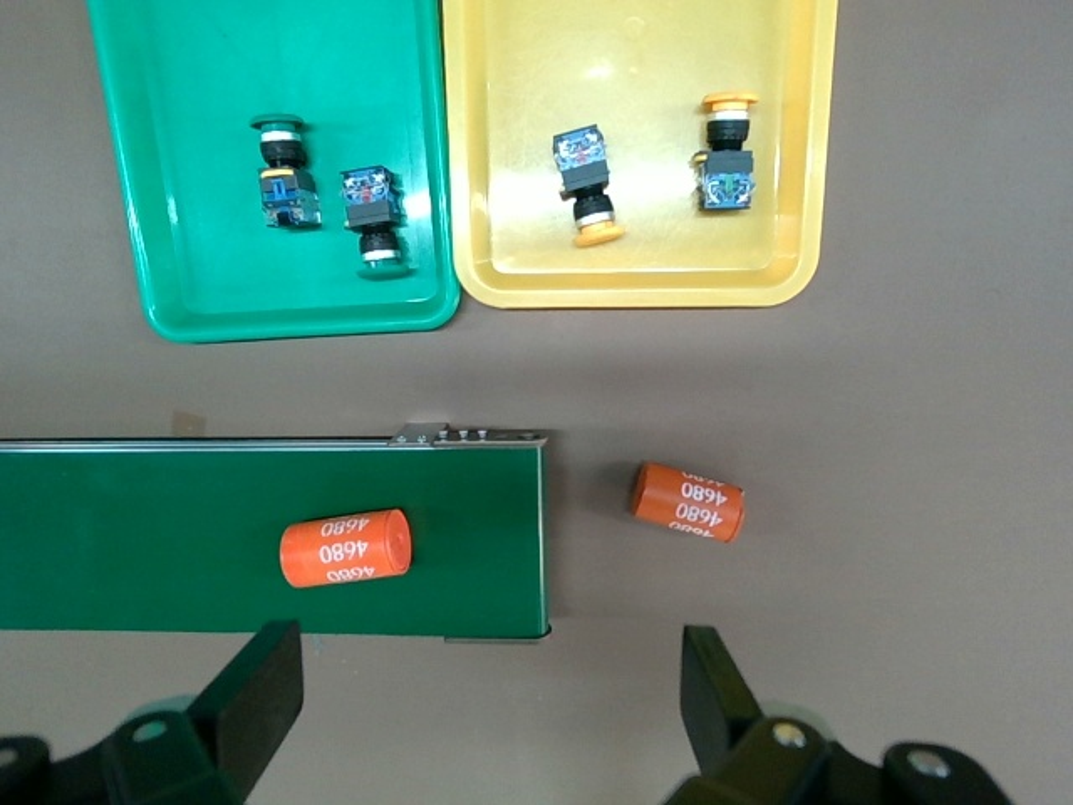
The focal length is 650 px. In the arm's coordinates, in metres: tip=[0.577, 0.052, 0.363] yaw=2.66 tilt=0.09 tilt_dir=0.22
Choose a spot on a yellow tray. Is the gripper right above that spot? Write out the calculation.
Yellow tray: pixel (545, 67)
Where the gripper would land: (555, 399)
Offset right in the image ≈ -0.005 m
Offset up in the image ≈ 0.248 m
Image right, in the arm's axes = (cos(yaw), sin(yaw)) = (cos(2.66), sin(2.66)) = (-0.886, 0.463)
Image up, in the arm's axes = (-sin(yaw), cos(yaw)) = (-0.463, -0.886)
Move = offset right × image right + offset up × image up = -0.005 × (-0.886, 0.463) + 0.248 × (-0.463, -0.886) = (-0.110, -0.222) m
New position = tip + move = (0.577, 0.052) + (-0.110, -0.222) = (0.467, -0.170) m
Distance to move = √((-0.110)² + (-0.222)²) = 0.248 m
Lined up (within 0.02 m)? 0.248 ≥ 0.02, so no
